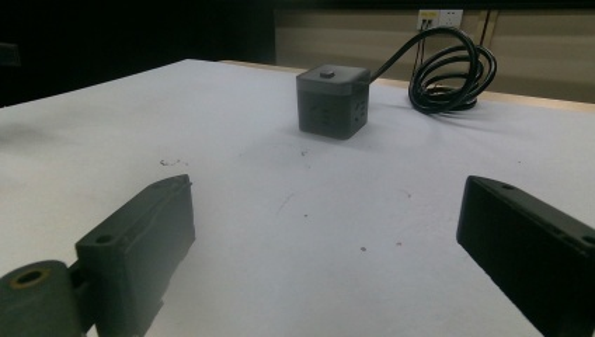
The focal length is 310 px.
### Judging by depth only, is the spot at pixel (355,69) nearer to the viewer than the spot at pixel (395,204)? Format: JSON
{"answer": false}

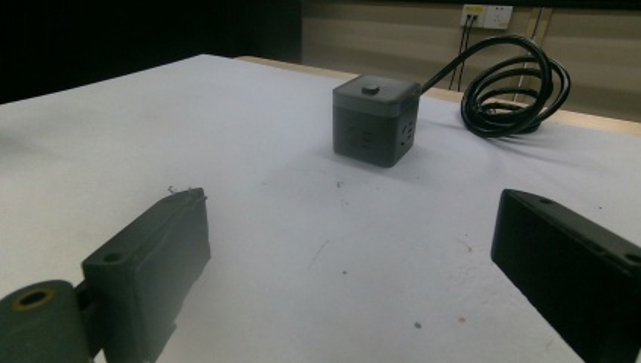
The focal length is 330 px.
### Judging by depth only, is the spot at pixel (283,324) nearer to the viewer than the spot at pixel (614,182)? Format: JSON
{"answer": true}

